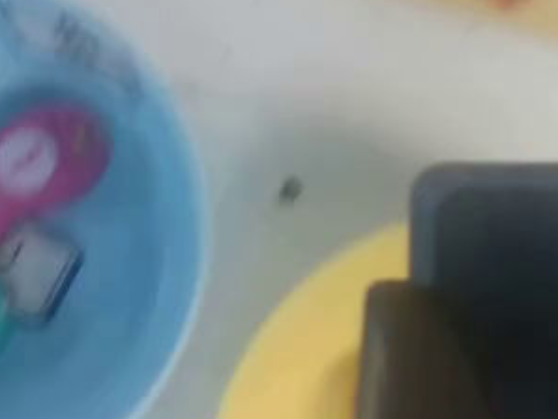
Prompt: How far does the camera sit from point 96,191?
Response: 0.285 m.

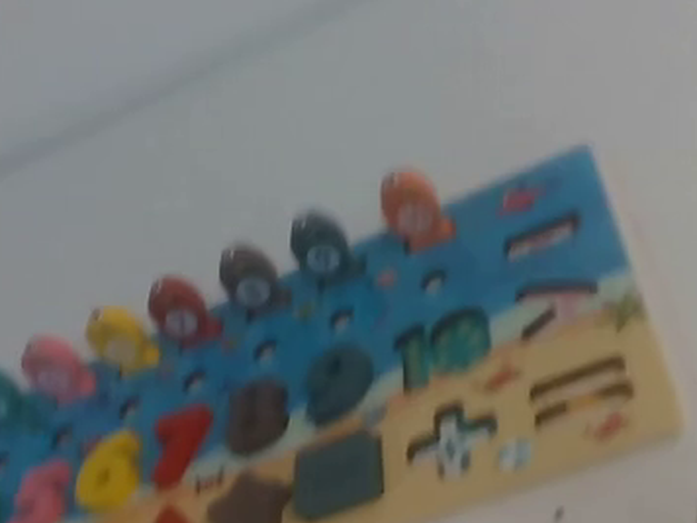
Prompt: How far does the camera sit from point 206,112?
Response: 0.796 m.

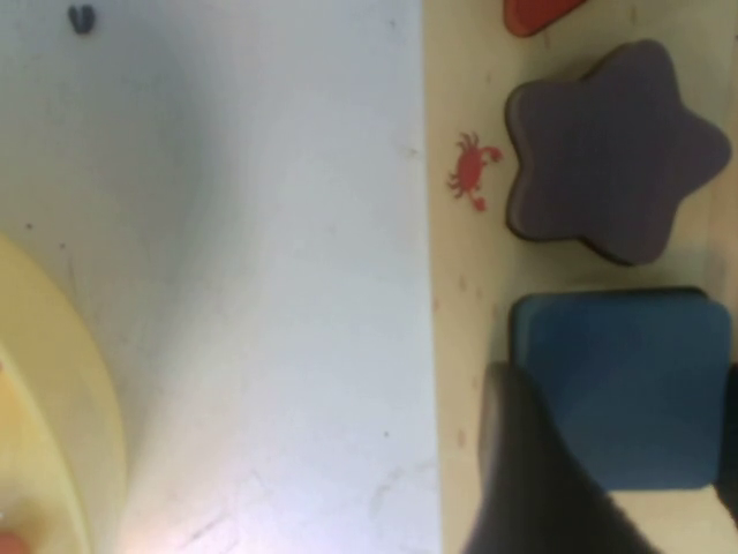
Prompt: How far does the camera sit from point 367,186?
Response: 0.129 m.

